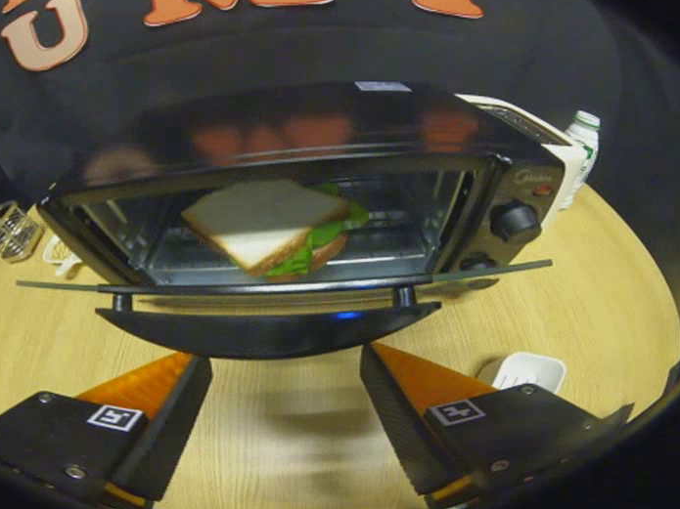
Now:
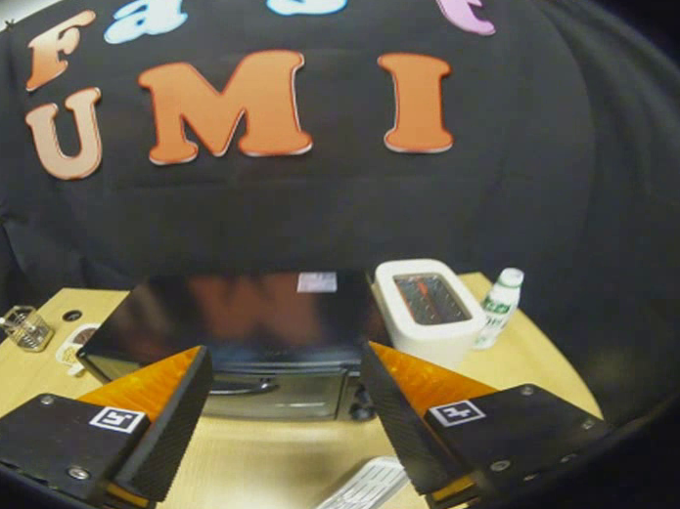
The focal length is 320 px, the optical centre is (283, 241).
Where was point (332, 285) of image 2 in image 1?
[403, 88]
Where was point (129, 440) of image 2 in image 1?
on the gripper
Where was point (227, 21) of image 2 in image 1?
out of view
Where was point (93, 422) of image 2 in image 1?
on the gripper
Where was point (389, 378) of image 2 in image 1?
on the gripper
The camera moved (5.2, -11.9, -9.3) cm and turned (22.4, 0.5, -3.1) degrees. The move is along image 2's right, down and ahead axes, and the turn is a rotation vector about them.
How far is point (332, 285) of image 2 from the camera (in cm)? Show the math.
Same point in image 1: (403, 88)
Lens distortion: too large to triangulate
Depth ≈ 41.7 cm
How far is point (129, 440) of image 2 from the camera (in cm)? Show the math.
Same point in image 1: it moves with the camera, so can't triangulate
Depth ≈ 6.1 cm
